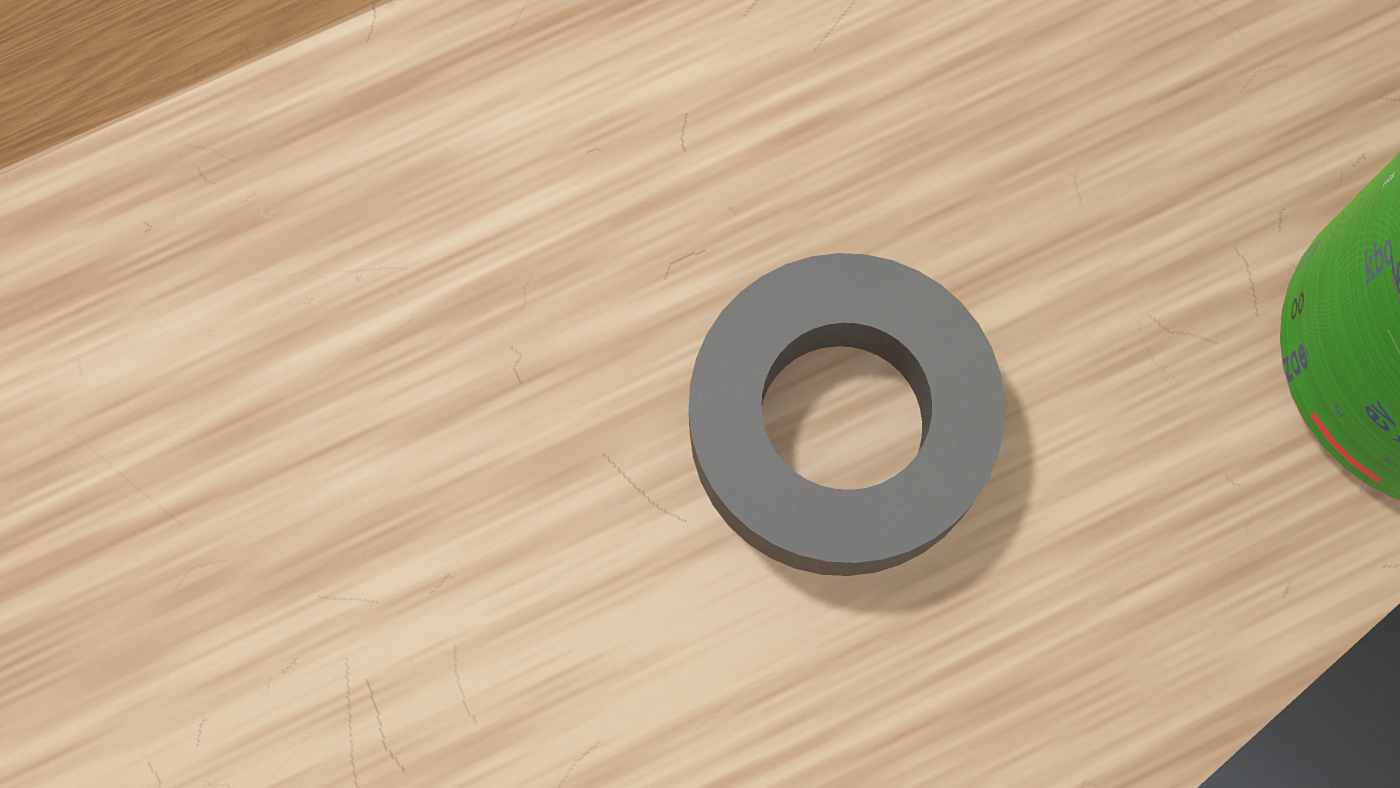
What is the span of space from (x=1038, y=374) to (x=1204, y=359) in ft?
0.108

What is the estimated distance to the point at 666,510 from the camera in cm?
40.3

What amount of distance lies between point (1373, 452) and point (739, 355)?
11.8 centimetres

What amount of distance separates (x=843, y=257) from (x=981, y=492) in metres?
0.054

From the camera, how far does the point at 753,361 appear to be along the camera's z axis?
1.280 ft

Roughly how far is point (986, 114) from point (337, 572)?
159mm

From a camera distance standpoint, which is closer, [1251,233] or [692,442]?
[692,442]

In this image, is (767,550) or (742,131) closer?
(767,550)

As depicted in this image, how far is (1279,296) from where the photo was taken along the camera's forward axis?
0.412 m

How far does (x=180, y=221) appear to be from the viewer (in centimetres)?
41.7

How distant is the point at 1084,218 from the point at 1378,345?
78 millimetres

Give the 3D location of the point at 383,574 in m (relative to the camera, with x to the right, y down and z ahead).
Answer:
(-0.061, 0.035, 0.401)

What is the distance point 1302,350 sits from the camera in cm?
39.1

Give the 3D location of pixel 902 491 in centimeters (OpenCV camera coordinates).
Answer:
(3.8, 1.8, 38.5)

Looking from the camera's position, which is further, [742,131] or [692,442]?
[742,131]

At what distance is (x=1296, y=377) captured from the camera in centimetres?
39.8

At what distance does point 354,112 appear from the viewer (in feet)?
1.382

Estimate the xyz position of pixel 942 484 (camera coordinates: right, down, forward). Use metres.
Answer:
(0.045, 0.017, 0.385)

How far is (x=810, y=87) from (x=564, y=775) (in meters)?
0.146

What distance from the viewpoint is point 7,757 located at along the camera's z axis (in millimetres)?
394

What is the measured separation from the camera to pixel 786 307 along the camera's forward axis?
0.392m
